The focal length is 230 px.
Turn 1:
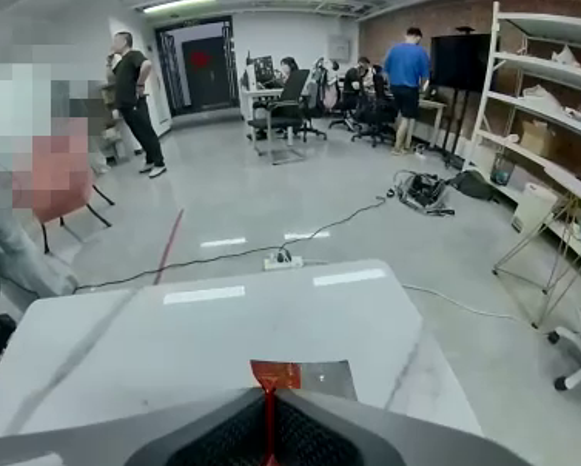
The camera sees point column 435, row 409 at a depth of 0.3 meters.
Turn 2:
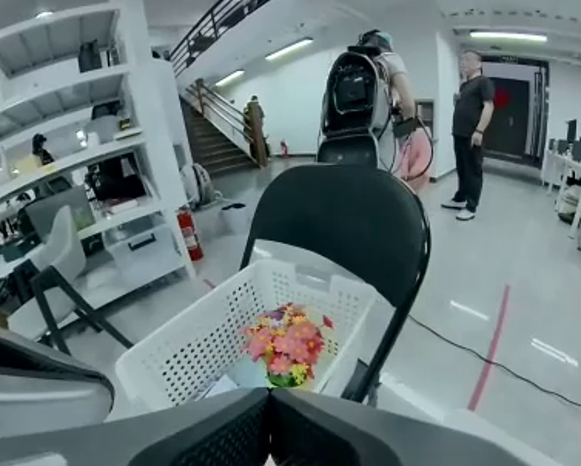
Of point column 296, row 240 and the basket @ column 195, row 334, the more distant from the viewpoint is point column 296, row 240.
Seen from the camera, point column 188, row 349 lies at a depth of 0.4 meters.
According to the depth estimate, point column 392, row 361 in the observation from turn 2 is 0.9 meters from the camera.
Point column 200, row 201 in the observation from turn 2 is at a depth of 2.3 meters.
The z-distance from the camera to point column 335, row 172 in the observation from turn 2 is 0.5 meters.
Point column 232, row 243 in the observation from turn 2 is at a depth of 2.1 meters.
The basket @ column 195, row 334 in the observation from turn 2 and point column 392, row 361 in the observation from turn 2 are 0.9 meters apart.
